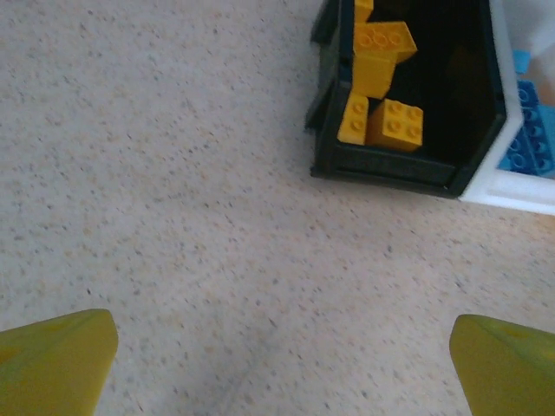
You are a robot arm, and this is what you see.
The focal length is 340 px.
<question>Say the depth of the spot at (453,236). I need it in centimeters. Leave out the unit.</question>
<answer>28.1</answer>
<question>From where this photo was taken, how far away is the spot at (214,377)? I need it in centimeters. Leave out the unit.</question>
<answer>21.2</answer>
<question>Of the two, the spot at (535,195) and the spot at (25,229), which is closest to the camera?</question>
<answer>spot at (25,229)</answer>
